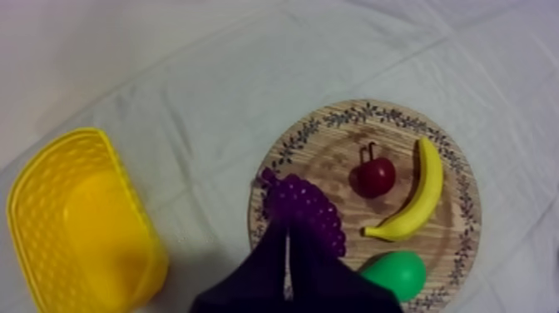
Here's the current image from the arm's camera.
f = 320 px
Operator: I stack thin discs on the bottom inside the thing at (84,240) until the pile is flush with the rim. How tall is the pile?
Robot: 11cm
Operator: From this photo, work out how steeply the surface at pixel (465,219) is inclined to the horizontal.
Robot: 8 deg
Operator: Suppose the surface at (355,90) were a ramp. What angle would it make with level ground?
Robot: 0 deg
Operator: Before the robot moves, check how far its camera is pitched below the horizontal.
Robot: 72 deg
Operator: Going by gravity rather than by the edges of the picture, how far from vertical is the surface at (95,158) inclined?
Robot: 8 deg
